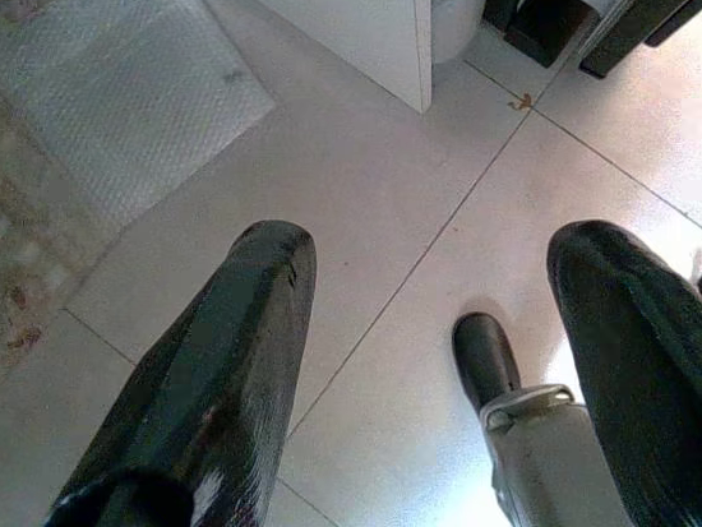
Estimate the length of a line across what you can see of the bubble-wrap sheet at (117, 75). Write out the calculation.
True size ≈ 27.9 cm
Endpoints: (36, 137), (206, 10)
Size in the image = √((206 − 36)² + (137 − 10)²) = 212 px
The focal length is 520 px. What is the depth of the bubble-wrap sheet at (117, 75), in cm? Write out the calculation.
Distance from the camera = focal length × true size / size in the image = 520 × 27.9 / 212 = 68.4 cm
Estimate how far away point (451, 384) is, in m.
0.642
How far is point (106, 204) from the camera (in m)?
0.672
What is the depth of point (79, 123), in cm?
67.4
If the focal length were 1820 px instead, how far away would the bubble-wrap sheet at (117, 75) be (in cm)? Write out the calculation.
Distance from the camera = focal length × true size / size in the image = 1820 × 27.9 / 212 = 239.5 cm
